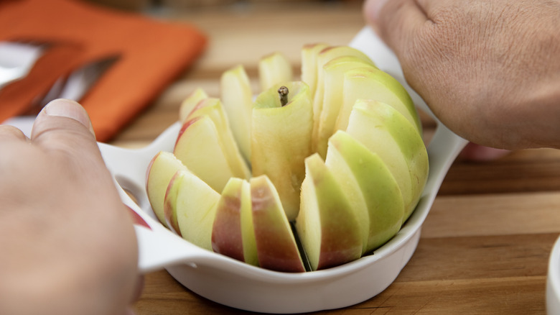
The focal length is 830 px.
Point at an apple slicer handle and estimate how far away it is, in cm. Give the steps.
Location: (146, 222)
Edge pixels: (113, 146), (170, 264)
Size in pixels = √((170 - 113)² + (264 - 146)²) = 131 px
Real size ≈ 4.5 cm
Depth = focal length × real size / size in pixels = 830 × 4.5 / 131 = 28.5 cm
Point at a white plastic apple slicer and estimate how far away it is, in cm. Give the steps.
Location: (263, 280)
Edge pixels: (139, 257), (432, 200)
Size in pixels = √((432 - 139)² + (257 - 200)²) = 298 px
Real size ≈ 10.5 cm
Depth = focal length × real size / size in pixels = 830 × 10.5 / 298 = 29.2 cm
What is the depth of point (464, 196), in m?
0.36
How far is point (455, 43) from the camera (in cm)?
31.7
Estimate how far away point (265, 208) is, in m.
0.28
